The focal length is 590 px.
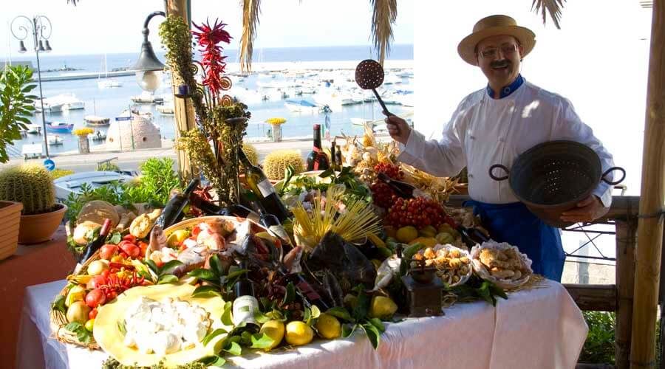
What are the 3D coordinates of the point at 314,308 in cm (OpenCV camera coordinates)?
(-5, 36, 174)

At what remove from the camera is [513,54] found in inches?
107

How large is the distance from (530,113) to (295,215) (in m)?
1.22

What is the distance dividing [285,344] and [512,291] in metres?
0.85

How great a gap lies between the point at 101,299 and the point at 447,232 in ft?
4.46

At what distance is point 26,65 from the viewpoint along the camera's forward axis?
8.70 ft

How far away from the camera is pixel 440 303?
188 cm

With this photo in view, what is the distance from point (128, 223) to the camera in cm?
246

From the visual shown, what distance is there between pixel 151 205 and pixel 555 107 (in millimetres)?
1810

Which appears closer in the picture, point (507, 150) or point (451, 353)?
point (451, 353)

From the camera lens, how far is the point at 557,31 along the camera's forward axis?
22.7ft

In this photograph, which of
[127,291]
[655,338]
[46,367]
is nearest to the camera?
[127,291]

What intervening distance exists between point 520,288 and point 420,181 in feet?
4.22

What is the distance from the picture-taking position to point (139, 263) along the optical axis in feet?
6.67

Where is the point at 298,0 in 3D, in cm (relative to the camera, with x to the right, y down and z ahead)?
(-27, -143, 462)

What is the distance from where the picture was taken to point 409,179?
3.27 metres

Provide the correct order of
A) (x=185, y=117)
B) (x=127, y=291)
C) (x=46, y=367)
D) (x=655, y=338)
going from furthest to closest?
(x=185, y=117) → (x=655, y=338) → (x=46, y=367) → (x=127, y=291)

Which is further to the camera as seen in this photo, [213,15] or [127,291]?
[213,15]

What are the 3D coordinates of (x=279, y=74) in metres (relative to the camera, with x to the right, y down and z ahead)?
(-5.75, -12.02, 64.69)

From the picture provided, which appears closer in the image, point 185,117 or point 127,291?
point 127,291

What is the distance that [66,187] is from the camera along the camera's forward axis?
23.5ft

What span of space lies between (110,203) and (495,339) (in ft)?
6.10

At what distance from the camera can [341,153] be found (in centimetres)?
361
